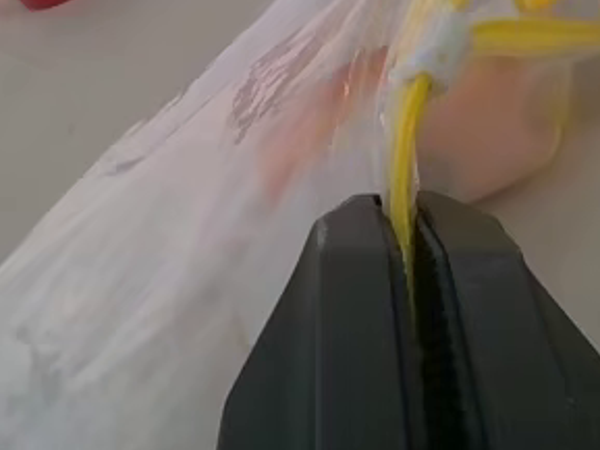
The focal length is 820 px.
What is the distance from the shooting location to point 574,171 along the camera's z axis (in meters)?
0.201

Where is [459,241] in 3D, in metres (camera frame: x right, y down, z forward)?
(0.015, 0.002, 0.080)

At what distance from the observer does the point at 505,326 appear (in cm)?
7.0

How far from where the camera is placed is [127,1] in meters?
0.402

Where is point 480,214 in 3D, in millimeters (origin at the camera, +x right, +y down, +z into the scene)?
(19, -1, 86)

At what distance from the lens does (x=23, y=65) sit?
0.421m

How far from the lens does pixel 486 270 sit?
7.5cm

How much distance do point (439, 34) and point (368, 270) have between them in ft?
0.141

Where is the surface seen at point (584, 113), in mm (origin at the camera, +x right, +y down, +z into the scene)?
(73, -29, 208)

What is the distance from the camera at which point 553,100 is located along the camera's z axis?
196 millimetres

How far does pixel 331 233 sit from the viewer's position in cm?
8.1

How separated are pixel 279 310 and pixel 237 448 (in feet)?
0.045

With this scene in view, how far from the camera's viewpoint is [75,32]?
1.352ft

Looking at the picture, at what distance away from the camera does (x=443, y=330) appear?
0.237ft
